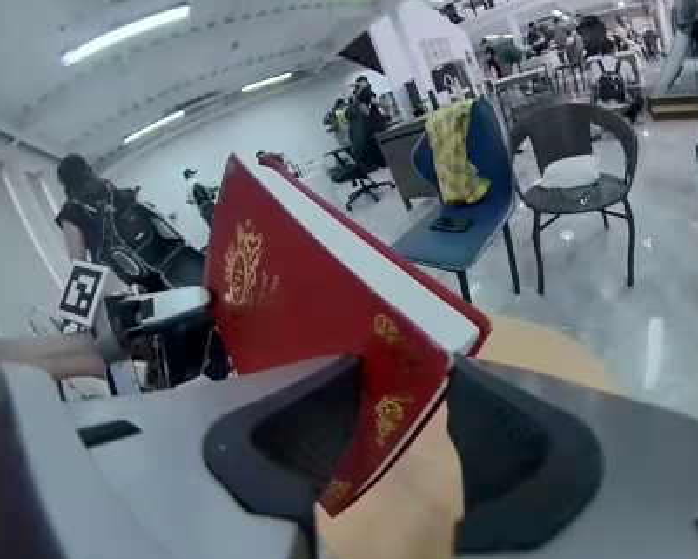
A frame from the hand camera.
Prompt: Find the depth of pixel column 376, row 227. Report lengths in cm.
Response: approx. 237.6 cm

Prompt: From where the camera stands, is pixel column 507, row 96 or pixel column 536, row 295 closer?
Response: pixel column 536, row 295

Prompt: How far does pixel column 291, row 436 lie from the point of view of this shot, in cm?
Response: approx. 8.2 cm

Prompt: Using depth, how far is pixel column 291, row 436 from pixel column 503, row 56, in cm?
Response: approx. 447.8 cm

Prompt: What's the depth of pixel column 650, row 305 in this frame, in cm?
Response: approx. 59.1 cm

